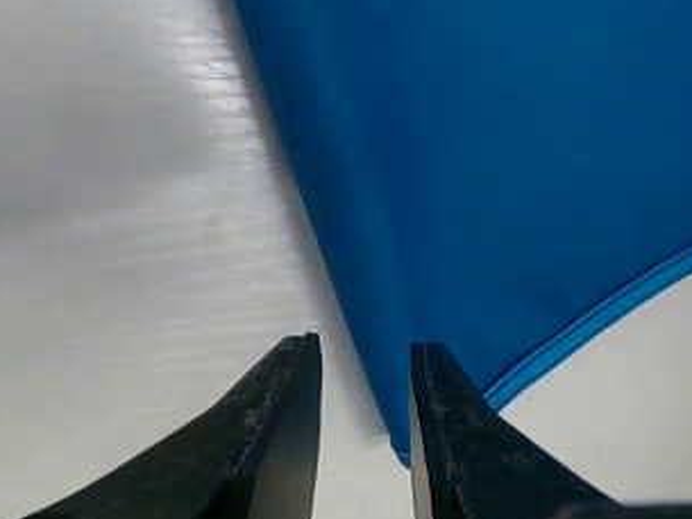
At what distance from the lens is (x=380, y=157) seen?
0.189m

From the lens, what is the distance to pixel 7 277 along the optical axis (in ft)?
0.551

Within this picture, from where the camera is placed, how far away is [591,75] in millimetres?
205

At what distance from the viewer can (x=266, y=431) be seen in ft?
0.333

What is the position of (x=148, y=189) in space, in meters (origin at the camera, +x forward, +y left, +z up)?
(0.172, 0.037, 0.013)

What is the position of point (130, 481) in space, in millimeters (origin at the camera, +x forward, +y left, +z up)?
(87, 21, -21)

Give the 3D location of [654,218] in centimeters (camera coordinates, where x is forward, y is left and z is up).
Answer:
(23.9, -8.5, 1.1)

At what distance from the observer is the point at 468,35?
0.184 m

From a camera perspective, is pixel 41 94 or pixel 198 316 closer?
pixel 41 94

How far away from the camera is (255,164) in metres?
0.179

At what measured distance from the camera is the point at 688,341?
11.09 inches

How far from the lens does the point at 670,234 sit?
0.246 m

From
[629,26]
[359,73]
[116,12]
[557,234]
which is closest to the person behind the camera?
[116,12]

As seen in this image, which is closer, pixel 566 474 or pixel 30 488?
pixel 566 474

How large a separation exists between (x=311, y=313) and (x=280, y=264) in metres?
0.017

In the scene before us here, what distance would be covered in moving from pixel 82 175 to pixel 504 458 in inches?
4.12

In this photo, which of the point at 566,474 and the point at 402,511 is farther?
the point at 402,511

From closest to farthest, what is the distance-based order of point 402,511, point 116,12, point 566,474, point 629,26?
point 566,474 < point 116,12 < point 629,26 < point 402,511

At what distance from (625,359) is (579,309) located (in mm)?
38

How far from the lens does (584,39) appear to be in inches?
7.82

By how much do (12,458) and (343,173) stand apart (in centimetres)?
9.1

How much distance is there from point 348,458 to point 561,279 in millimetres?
74

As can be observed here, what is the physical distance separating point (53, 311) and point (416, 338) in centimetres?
8.7
